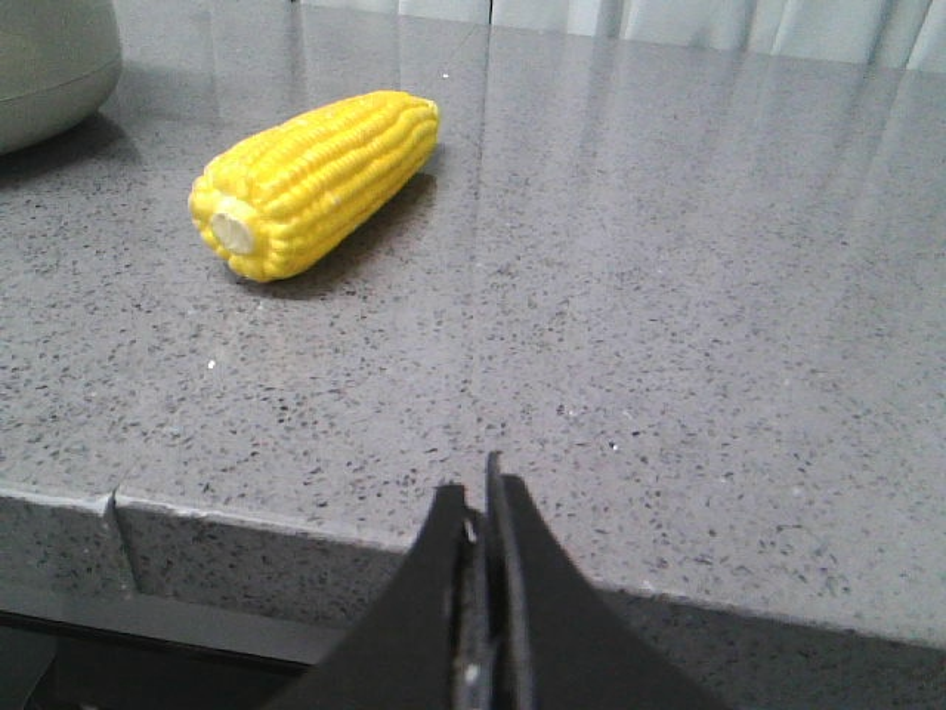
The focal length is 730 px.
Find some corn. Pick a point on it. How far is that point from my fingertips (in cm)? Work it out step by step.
Where the fingertips would meet: at (486, 537), depth ≈ 11.7 cm
Corn: at (277, 200), depth ≈ 25.0 cm
Forward = object depth - fingertip depth = 25.0 - 11.7 = 13.3 cm
Right of the fingertips ≈ -6.9 cm
Down from the fingertips ≈ -7.9 cm
Distance = √(forward² + right² + down²) = √(13.3² + (-6.9)² + (-7.9)²) = 16.9 cm
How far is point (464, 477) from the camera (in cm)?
20.0
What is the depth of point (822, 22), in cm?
66.2
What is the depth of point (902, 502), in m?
0.204
